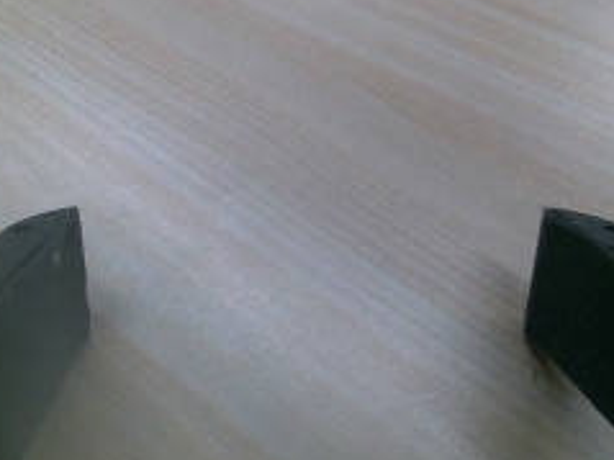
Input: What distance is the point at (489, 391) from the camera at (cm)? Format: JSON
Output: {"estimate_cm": 10.0}
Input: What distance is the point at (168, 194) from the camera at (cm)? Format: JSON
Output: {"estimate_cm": 11.2}
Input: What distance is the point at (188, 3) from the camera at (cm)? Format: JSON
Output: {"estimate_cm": 13.7}
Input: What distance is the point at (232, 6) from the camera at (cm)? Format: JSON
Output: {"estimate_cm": 13.8}
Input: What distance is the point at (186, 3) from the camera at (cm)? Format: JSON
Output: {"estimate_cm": 13.7}
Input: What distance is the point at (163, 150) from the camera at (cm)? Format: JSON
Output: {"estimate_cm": 11.6}
